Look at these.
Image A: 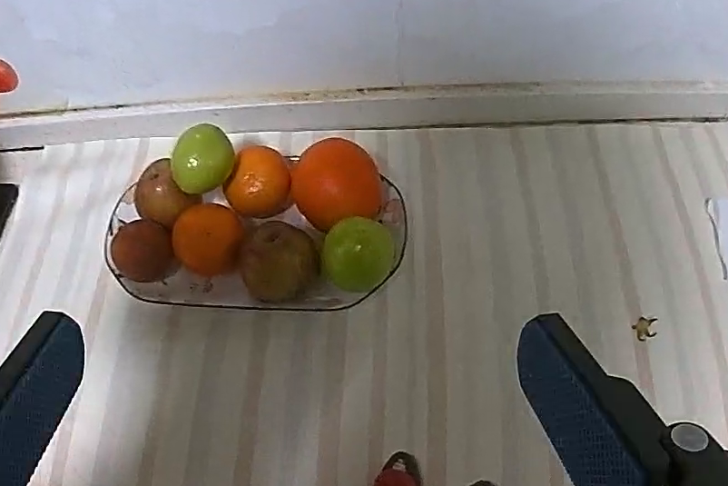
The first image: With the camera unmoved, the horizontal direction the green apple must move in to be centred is right.
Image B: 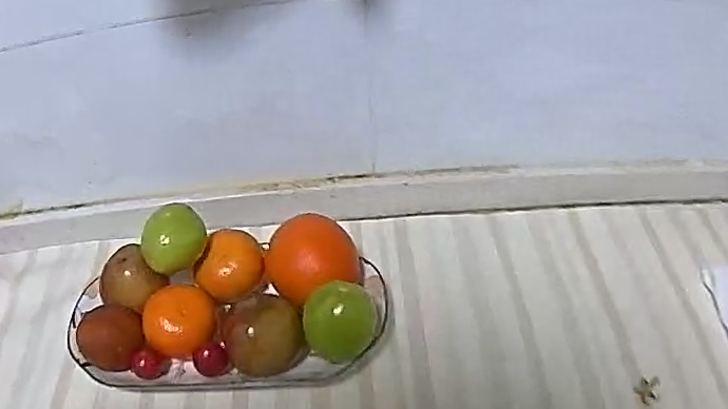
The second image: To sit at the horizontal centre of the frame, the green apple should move right.
